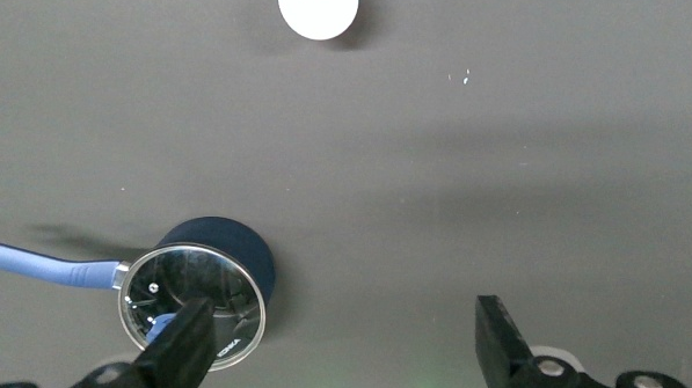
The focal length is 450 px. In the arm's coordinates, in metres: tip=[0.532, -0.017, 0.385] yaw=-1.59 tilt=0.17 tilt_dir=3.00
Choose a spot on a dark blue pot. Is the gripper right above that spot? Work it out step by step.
Dark blue pot: pixel (238, 250)
Going straight down, the gripper lands at: (372, 125)
Gap right in the picture ≈ -0.162 m
Gap up in the picture ≈ -0.141 m
Picture right, in the arm's axes = (cos(yaw), sin(yaw)) = (cos(-1.59), sin(-1.59)) = (-0.019, -1.000)
Picture up, in the arm's axes = (-sin(yaw), cos(yaw)) = (1.000, -0.019)
Move = gap right · picture right + gap up · picture up = -0.162 · (-0.019, -1.000) + (-0.141) · (1.000, -0.019) = (-0.138, 0.165) m
Goal = tip + move = (0.532, -0.017) + (-0.138, 0.165) = (0.394, 0.148) m
Distance to move = √((-0.138)² + 0.165²) = 0.215 m
Lined up (within 0.02 m)? 0.215 ≥ 0.02, so no
